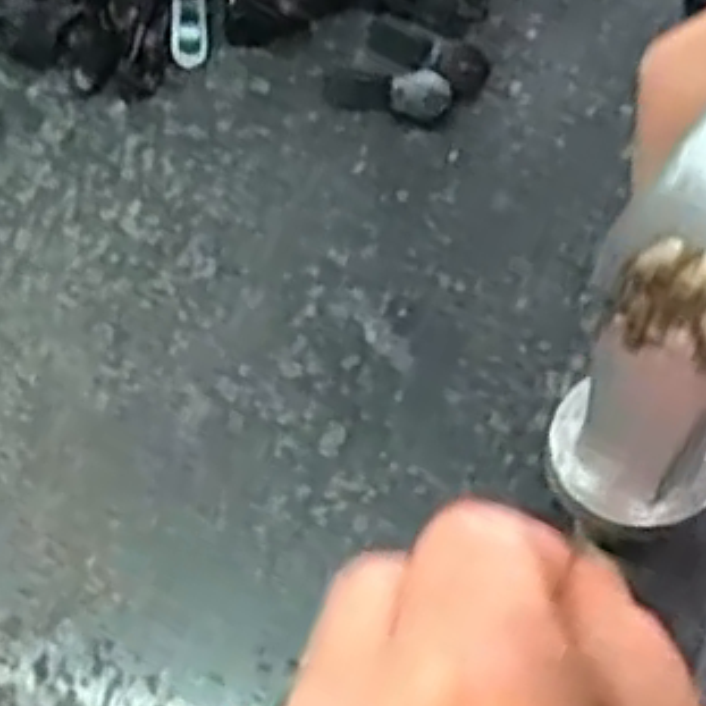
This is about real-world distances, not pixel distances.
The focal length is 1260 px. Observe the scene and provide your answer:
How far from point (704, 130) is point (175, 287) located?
0.442 feet

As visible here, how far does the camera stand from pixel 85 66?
28.6 cm

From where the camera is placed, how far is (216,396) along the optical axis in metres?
0.248

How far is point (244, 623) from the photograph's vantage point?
226 millimetres

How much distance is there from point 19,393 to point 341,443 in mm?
65

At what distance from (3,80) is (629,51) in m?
0.140

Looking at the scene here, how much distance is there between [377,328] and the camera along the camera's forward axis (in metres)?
0.256

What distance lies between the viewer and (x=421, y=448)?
0.797 ft

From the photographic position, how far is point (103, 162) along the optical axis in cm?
27.4

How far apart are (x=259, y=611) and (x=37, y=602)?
0.042 meters

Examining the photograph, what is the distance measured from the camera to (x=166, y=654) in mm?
223

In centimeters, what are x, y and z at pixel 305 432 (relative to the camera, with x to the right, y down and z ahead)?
(-0.9, 1.6, 24.4)

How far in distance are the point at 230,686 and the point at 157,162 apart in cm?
11.5

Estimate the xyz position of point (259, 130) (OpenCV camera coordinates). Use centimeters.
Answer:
(-2.1, -4.8, 27.9)

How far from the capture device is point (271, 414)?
24.6 cm

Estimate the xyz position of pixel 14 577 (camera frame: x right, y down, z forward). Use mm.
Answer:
(-64, 42, 231)

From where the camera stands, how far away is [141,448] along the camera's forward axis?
0.242 m

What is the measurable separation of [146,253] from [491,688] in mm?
144
